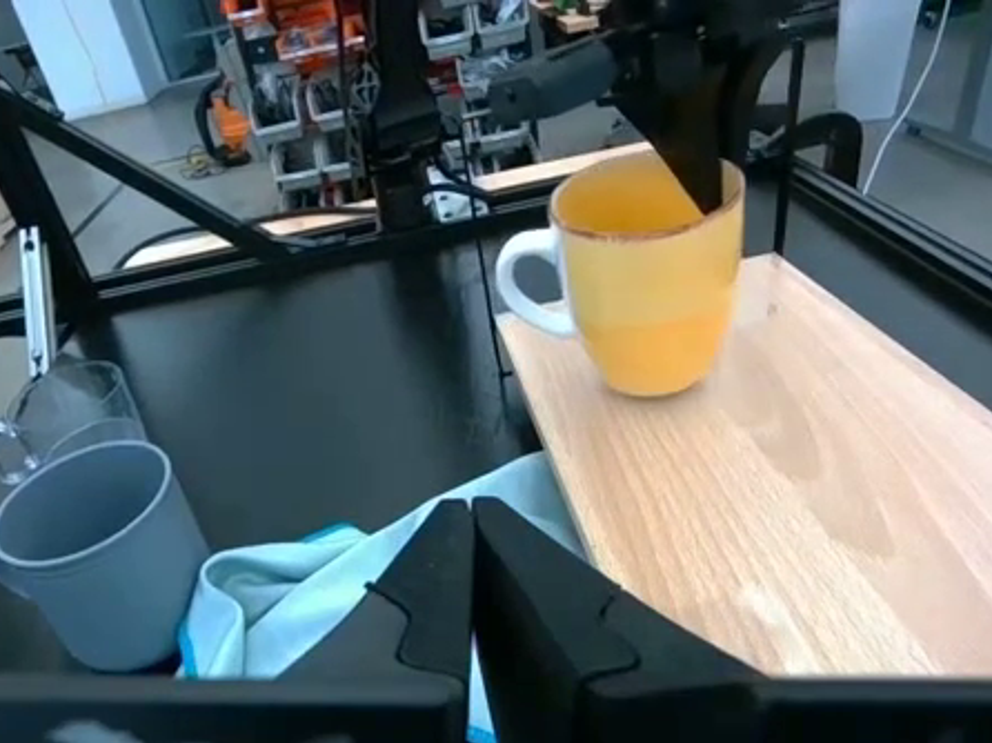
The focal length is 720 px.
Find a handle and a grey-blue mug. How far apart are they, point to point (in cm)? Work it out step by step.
Handle: at (534, 243), depth ~ 37.7 cm
Grey-blue mug: at (61, 530), depth ~ 36.6 cm
Difference in the image plane ~ 28.6 cm
Depth difference = 37.7 - 36.6 = 1.1 cm
Total distance = sqrt(difference in the image plane**2 + depth difference**2) = sqrt(28.6**2 + 1.1**2) = 28.6 cm
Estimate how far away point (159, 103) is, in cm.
499.7
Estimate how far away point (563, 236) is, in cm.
34.0
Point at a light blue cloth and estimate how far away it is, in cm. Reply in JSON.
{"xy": [276, 592], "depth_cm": 35.9}
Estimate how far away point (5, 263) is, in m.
3.502
